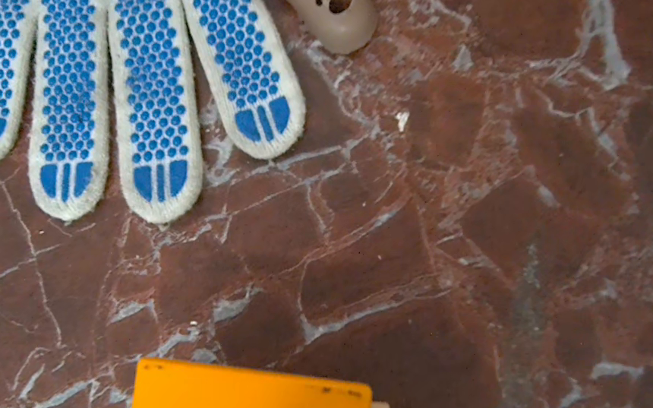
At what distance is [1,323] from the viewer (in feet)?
0.56

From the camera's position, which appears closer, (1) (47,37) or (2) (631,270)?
(2) (631,270)

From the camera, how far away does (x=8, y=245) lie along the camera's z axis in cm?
17.8

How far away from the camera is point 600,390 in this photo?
0.16 m

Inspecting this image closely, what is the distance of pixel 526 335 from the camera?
16.3 cm

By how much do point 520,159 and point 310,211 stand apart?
0.07 meters

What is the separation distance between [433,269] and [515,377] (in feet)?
0.13

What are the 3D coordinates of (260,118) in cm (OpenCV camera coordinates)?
(-2.4, -2.7, 18.1)

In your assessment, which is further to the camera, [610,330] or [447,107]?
[447,107]

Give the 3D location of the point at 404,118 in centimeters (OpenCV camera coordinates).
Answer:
(2.6, -2.6, 18.4)

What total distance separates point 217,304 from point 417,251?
6.9cm

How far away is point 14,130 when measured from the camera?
186 mm

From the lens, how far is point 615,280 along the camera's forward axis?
166mm

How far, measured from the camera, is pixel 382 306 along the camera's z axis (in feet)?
0.55

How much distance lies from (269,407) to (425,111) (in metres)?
0.11

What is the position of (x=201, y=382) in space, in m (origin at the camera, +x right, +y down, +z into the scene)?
(-0.031, 0.041, 0.120)

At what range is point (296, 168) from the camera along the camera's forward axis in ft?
0.59

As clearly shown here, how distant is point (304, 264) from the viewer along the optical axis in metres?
0.17

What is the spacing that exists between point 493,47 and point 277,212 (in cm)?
9.2

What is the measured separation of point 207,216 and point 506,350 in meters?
0.11

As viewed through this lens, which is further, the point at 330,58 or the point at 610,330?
the point at 330,58
